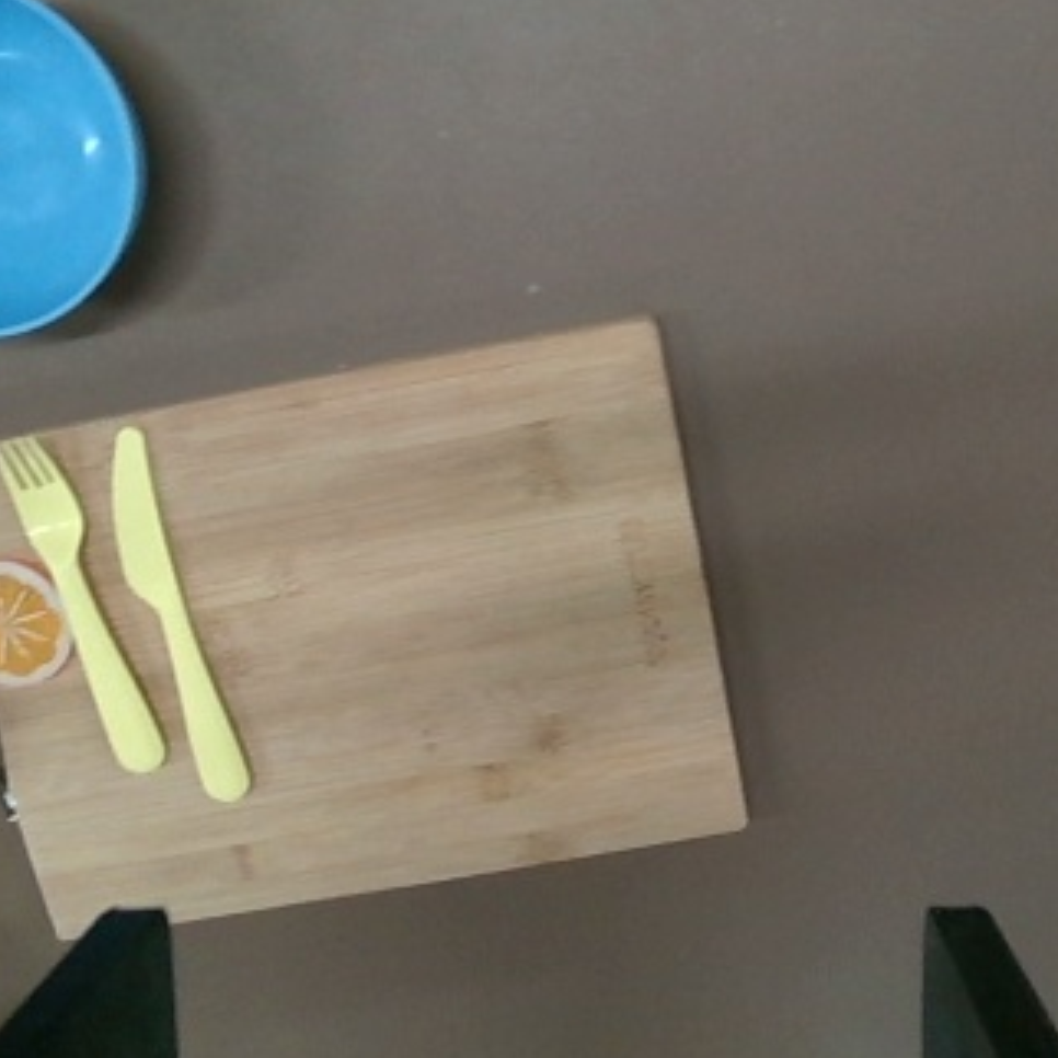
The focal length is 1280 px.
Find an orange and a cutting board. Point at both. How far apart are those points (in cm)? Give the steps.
Orange: at (4, 622), depth ≈ 55.3 cm
Cutting board: at (441, 556), depth ≈ 55.0 cm
Difference across the image ≈ 19.4 cm
Depth difference = 55.3 - 55.0 = 0.3 cm
Total distance = √(difference across the image² + depth difference²) = √(19.4² + 0.3²) = 19.4 cm
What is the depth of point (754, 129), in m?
0.524
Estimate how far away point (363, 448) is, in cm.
54.0
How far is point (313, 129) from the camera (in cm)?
52.4
